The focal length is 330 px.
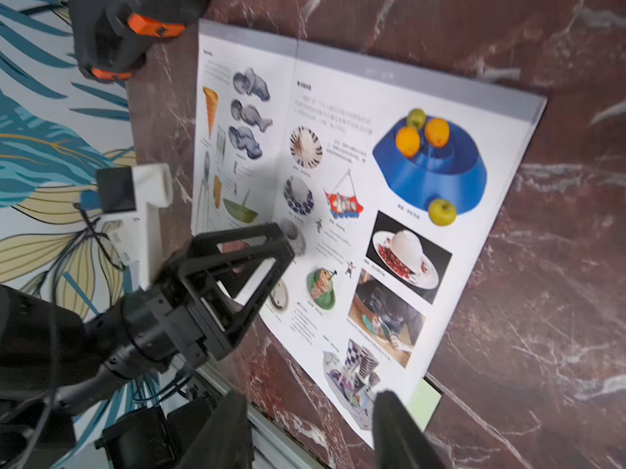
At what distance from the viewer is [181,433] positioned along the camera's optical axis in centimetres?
46.2

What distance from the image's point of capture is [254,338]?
0.407 m

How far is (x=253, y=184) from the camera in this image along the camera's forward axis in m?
0.341

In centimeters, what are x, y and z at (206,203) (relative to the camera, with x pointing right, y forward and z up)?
(-14.0, 43.5, 3.9)

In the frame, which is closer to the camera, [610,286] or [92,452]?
[610,286]

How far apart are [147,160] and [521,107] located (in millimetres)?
595

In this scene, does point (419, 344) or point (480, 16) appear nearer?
point (480, 16)

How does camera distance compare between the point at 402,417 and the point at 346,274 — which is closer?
the point at 402,417

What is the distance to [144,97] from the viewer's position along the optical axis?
1.811ft

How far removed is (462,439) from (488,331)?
0.248 feet

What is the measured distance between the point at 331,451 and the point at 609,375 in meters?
0.247

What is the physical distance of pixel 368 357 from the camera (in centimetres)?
26.8

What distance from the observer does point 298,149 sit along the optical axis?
0.285 meters

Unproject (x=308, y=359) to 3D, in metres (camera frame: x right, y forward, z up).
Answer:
(-0.005, 0.325, -0.111)

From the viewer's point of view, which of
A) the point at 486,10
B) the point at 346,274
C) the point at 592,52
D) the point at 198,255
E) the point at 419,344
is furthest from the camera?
the point at 198,255

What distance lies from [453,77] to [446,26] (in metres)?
0.027

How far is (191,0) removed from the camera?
327mm

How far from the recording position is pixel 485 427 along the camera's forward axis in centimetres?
20.8

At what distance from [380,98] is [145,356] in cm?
24.4

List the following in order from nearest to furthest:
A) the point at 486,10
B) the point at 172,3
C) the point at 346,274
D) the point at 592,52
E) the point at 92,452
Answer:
the point at 592,52, the point at 486,10, the point at 346,274, the point at 172,3, the point at 92,452

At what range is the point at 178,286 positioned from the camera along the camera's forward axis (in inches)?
9.84

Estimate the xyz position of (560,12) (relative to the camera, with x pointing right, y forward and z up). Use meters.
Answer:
(0.109, 0.144, 0.092)

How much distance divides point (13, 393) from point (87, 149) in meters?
0.567
